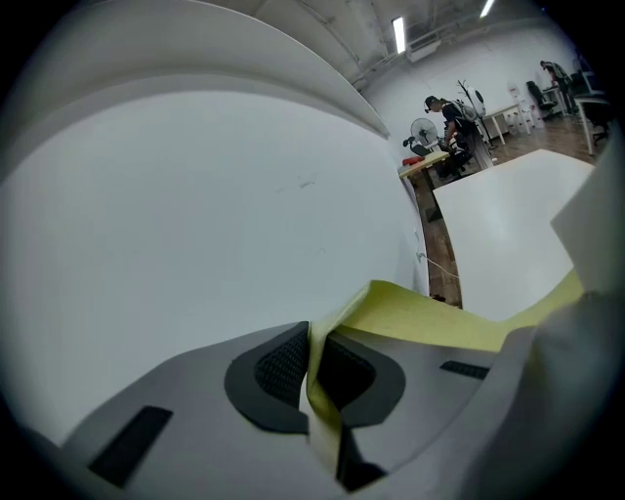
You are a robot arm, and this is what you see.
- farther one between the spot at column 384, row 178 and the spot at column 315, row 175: spot at column 384, row 178
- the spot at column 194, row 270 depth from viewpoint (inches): 4
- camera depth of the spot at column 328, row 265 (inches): 9
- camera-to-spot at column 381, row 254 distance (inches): 16
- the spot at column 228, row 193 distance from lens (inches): 6
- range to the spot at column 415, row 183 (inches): 115
